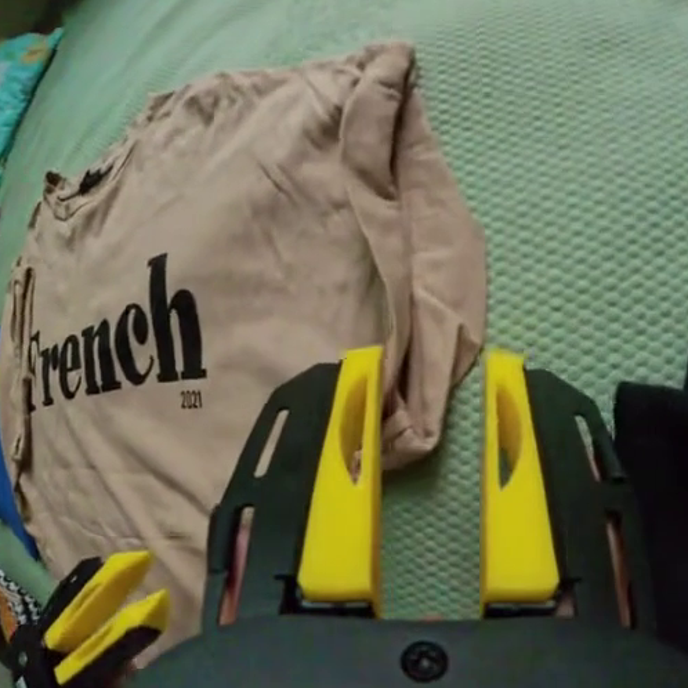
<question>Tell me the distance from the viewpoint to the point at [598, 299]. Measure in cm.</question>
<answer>15.8 cm</answer>
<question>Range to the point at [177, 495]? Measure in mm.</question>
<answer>290 mm</answer>
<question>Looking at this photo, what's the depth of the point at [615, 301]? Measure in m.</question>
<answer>0.154 m</answer>
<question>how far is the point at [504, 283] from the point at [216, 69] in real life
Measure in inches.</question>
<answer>14.0 in</answer>
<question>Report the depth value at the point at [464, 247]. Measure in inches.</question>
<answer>7.5 in</answer>
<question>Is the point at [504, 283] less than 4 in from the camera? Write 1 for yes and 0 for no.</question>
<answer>0</answer>
